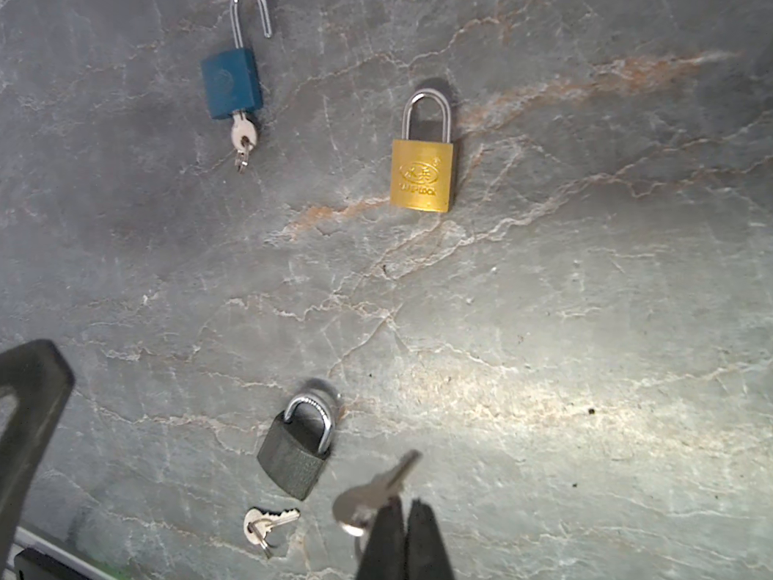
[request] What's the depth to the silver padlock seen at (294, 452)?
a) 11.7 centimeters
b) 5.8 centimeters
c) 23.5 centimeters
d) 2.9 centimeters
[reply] c
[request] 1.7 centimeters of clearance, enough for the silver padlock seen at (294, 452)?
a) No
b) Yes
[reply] a
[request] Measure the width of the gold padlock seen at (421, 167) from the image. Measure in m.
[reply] 0.023 meters
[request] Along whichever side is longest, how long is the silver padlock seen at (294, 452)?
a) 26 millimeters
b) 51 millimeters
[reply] b
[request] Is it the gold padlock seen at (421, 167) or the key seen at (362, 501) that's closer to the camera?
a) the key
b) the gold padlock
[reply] b
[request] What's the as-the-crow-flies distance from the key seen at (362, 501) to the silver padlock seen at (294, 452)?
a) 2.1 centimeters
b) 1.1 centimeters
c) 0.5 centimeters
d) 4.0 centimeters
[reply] d
